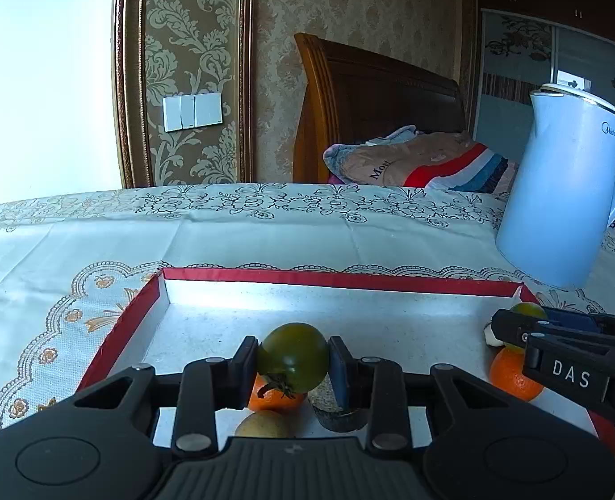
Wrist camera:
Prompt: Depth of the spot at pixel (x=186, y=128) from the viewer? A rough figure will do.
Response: 80 cm

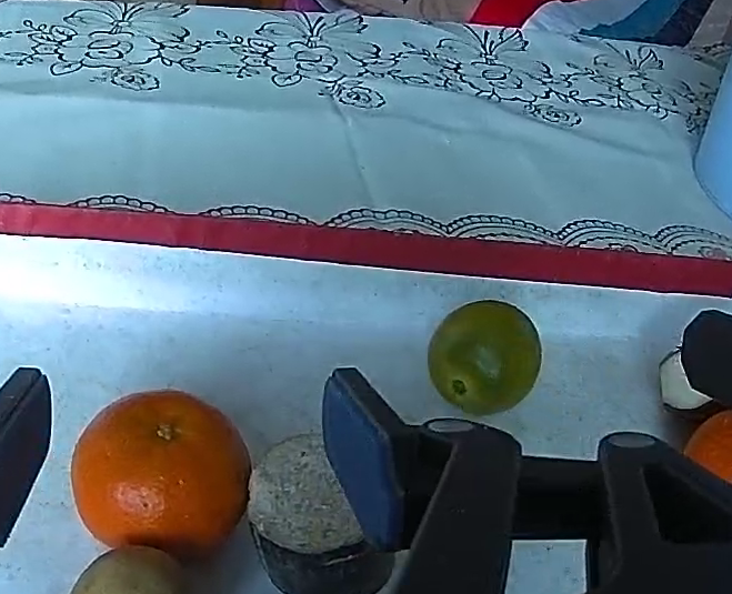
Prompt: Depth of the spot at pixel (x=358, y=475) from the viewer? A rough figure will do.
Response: 12 cm

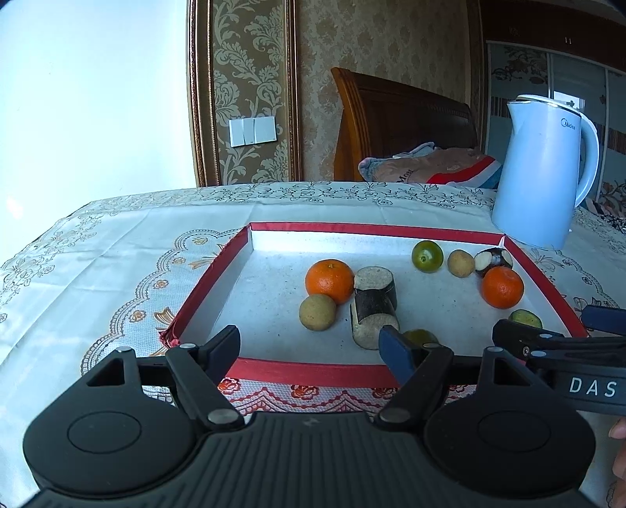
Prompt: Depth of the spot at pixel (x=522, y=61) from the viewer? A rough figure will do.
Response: 213 cm

